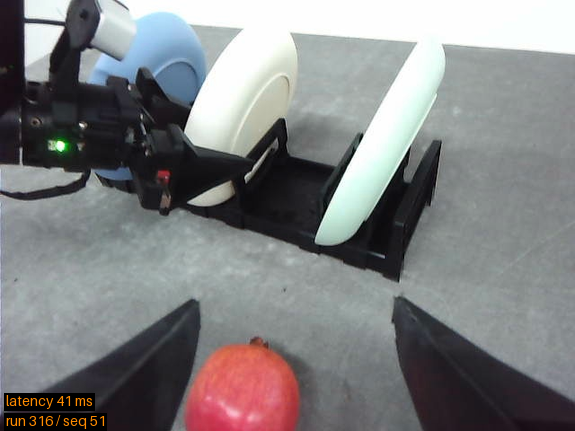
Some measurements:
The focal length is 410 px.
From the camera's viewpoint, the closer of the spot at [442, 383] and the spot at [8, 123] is the spot at [442, 383].
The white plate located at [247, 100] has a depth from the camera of 35.7 centimeters.
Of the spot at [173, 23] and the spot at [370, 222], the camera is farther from the spot at [173, 23].
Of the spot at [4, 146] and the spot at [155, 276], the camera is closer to the spot at [4, 146].
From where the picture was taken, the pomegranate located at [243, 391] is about 25.5 centimeters away.
